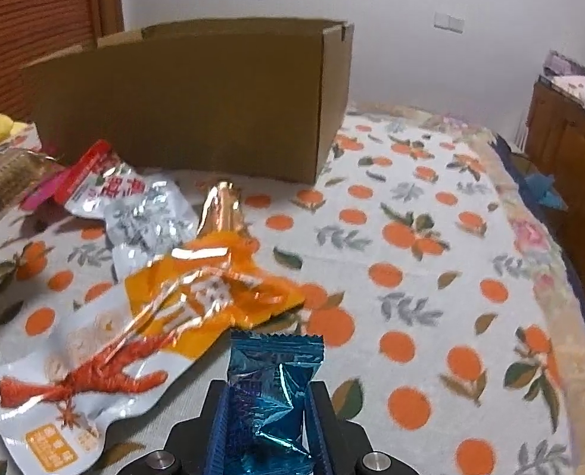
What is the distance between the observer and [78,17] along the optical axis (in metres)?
0.978

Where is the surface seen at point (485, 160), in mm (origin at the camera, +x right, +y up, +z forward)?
(647, 279, 1098)

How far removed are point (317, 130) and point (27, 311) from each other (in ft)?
0.768

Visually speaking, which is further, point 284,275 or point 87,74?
point 87,74

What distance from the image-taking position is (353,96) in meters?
2.093

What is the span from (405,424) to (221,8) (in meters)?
2.304

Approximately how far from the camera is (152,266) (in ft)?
0.594

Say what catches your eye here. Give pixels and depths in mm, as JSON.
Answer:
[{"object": "crinkled blue foil candy", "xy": [270, 408], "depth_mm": 104}]

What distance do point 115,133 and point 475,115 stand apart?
2224 millimetres

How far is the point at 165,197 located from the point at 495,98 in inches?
89.28

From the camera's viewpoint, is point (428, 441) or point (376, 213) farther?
point (376, 213)

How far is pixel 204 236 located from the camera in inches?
8.62

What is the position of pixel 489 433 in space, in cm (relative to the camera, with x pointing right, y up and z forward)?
(9.2, -8.4, 13.2)

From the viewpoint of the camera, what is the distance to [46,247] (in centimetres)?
22.8

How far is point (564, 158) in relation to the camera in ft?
4.708

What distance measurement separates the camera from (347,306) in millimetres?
193

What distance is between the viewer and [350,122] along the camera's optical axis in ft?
1.416

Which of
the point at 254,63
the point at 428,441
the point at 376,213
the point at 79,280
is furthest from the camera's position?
the point at 376,213
